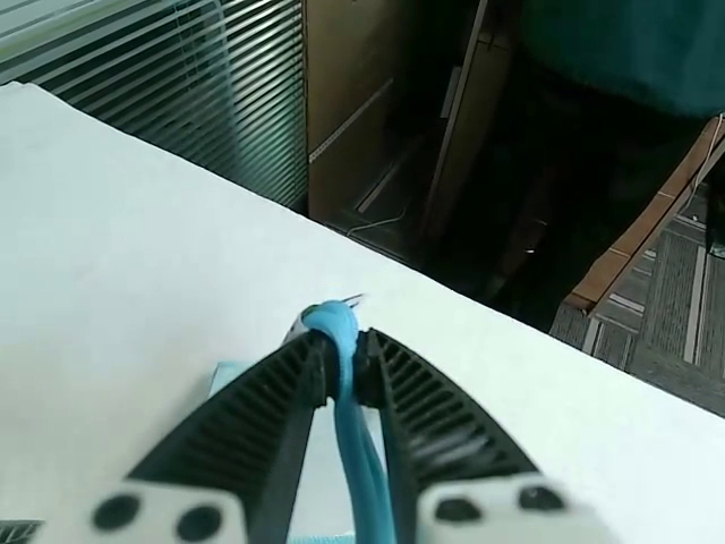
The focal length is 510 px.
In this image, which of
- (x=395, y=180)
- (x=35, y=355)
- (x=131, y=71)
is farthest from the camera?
(x=395, y=180)

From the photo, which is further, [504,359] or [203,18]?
[203,18]

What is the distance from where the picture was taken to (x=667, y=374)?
147.5 centimetres

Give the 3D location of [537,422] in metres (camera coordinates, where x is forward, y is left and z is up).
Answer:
(0.399, -0.128, -0.117)

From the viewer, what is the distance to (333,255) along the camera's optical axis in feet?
1.604

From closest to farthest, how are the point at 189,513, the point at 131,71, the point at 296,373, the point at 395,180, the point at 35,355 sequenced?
1. the point at 189,513
2. the point at 296,373
3. the point at 35,355
4. the point at 131,71
5. the point at 395,180

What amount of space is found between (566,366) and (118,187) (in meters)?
0.461

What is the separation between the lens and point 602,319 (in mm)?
1600

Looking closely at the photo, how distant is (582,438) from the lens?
1.295ft

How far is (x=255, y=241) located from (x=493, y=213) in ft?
2.752

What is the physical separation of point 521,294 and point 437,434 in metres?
1.333

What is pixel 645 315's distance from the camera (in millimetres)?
1626

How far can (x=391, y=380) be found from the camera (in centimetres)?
11.3

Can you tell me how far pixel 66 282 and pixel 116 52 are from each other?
0.531m

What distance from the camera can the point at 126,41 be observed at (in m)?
0.806

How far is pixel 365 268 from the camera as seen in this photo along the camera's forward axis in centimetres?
48.3

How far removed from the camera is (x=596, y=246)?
3.858 feet

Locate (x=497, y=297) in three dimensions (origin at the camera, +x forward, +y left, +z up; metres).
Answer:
(1.464, -0.358, -0.072)

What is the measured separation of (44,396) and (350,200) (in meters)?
1.529

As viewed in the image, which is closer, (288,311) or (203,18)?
(288,311)

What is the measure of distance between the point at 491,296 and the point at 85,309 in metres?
1.210

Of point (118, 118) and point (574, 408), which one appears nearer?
point (574, 408)

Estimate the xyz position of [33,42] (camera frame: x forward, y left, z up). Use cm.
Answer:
(67.9, 45.4, 30.7)
